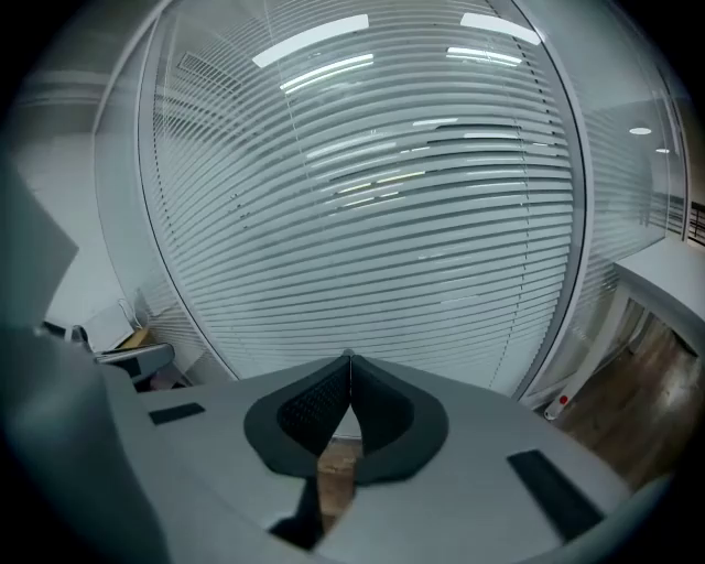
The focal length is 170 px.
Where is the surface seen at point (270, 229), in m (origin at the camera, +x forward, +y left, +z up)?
(0.276, 0.151, 0.089)

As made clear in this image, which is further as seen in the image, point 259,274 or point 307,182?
point 259,274

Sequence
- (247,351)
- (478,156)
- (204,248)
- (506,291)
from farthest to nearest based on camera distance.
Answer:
(247,351), (204,248), (506,291), (478,156)

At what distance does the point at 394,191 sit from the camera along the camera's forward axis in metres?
0.225

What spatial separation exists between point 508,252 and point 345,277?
0.960 feet

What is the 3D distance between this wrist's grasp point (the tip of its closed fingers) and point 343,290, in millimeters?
196

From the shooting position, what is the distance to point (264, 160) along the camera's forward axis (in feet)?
0.748

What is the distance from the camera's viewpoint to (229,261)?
0.318 meters

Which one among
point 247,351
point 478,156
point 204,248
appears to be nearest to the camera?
point 478,156

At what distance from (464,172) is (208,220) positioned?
496 millimetres

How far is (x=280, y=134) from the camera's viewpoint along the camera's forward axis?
208mm

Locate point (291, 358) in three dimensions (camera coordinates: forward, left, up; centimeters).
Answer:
(40.5, 16.8, -21.4)

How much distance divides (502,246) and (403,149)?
8.89 inches

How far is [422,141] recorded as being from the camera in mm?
189

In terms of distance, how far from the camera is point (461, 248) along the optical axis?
0.239 metres

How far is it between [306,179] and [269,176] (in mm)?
71

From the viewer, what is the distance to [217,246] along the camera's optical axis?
31.0 cm

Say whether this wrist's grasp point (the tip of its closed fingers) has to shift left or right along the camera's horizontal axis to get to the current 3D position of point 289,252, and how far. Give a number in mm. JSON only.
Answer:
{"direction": "left", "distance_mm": 110}

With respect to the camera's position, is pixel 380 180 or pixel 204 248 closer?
pixel 380 180

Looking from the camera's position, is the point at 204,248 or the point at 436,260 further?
the point at 204,248

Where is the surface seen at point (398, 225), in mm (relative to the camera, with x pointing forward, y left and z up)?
(243, -67, 82)

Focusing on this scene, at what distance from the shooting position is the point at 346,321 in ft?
1.064

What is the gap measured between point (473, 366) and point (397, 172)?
1.462 ft

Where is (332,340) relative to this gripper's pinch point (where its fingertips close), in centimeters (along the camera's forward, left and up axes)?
(24.4, 4.1, -8.3)

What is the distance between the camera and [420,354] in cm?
32.8

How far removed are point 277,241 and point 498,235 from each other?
38.4 cm

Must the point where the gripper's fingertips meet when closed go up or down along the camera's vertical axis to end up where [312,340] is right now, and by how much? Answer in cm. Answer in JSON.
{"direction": "down", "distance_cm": 9.0}
